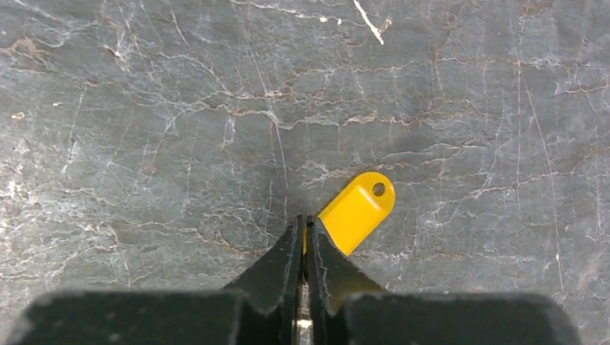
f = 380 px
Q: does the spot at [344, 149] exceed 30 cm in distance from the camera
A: No
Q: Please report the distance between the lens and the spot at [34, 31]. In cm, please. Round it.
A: 12 cm
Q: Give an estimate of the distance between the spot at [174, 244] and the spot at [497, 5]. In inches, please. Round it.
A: 7 in
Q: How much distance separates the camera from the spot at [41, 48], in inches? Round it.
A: 5 in
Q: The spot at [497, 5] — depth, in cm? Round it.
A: 18 cm
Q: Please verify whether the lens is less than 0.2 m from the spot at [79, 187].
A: Yes
